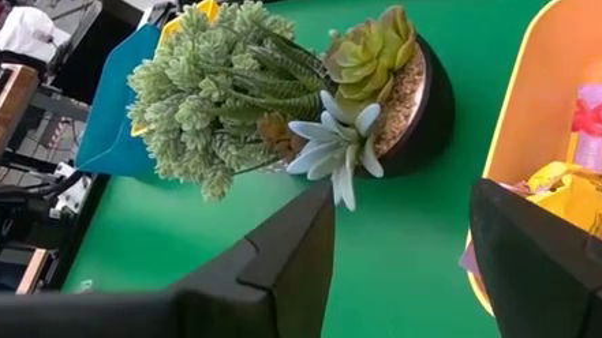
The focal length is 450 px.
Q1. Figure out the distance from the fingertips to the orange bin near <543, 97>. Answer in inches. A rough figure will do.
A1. 6 in

